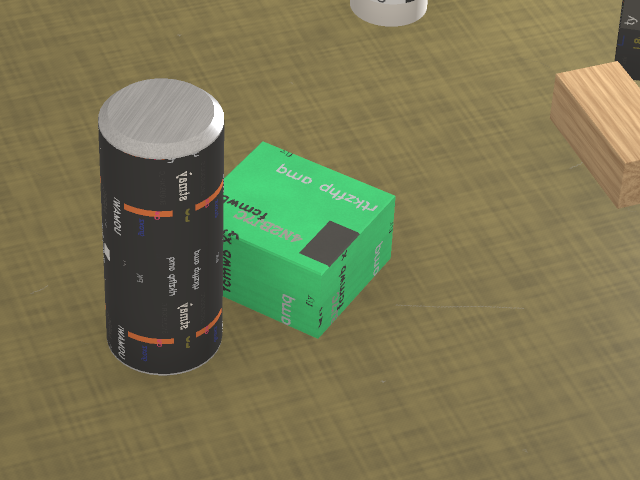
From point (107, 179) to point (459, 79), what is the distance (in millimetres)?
300

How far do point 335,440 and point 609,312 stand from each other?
15.7 centimetres

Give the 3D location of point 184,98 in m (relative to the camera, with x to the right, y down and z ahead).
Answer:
(-0.057, -0.060, 0.893)

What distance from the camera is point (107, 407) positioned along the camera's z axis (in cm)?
94.0

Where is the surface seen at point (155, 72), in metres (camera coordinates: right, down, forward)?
(-0.088, -0.090, 1.130)

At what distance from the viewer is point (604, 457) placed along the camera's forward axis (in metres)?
0.93

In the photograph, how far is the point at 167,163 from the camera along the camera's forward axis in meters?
0.87

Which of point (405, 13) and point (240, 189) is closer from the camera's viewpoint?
point (240, 189)

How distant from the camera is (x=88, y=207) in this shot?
1.04m

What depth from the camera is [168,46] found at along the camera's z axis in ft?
3.77

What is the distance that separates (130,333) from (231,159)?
0.17 metres

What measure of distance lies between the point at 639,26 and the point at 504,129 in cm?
9.2

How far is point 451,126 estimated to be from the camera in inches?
43.46

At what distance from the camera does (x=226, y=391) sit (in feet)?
3.12

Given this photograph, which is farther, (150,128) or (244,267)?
(244,267)

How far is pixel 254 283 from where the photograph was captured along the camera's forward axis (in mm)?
979

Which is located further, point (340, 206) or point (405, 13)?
point (405, 13)
